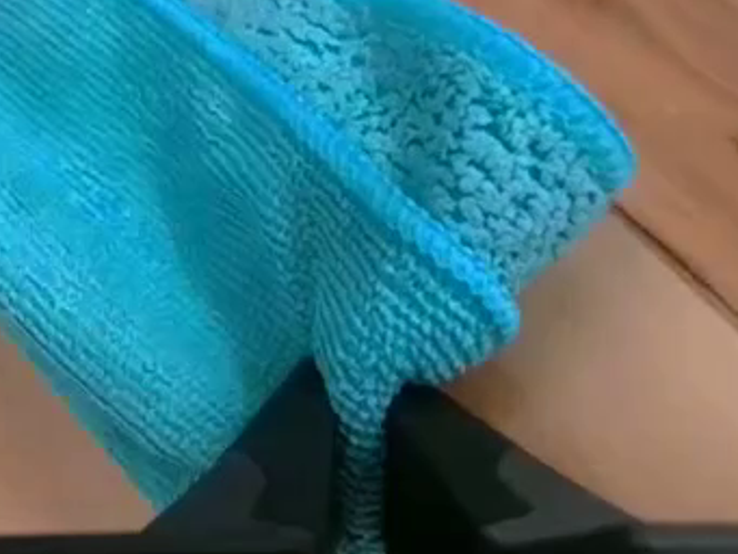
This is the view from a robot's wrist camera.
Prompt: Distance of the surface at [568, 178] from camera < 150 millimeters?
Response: yes

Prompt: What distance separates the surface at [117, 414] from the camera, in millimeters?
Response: ~104 millimeters

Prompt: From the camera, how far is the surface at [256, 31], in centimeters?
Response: ~11.4 centimeters

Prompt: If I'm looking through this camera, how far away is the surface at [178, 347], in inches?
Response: ~4.3 inches

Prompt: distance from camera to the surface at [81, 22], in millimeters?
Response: ~123 millimeters

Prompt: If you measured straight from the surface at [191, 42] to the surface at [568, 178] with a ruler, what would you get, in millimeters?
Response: ~64 millimeters

